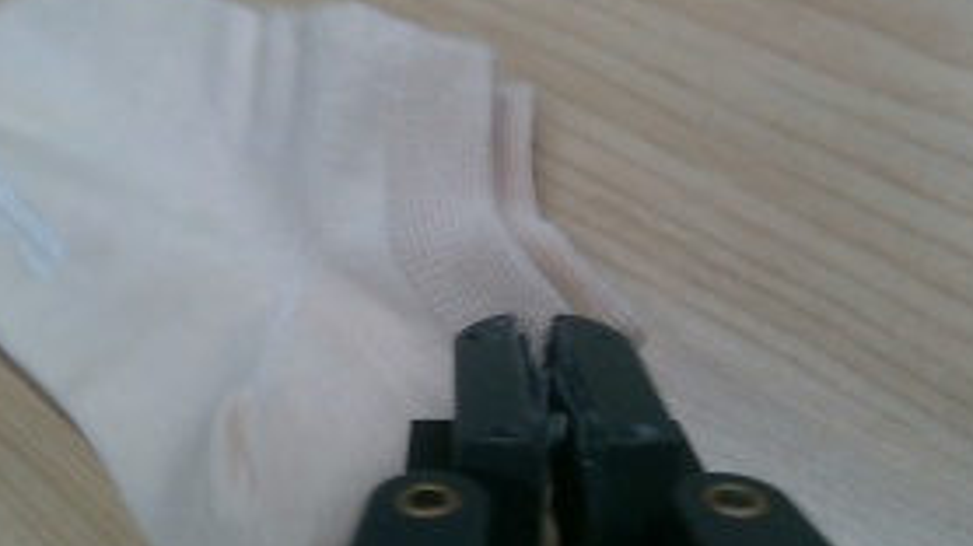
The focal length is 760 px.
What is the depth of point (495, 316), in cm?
10.6
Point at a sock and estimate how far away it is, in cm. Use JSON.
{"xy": [201, 183], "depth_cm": 14.3}
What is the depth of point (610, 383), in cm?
8.7
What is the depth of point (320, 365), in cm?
10.9
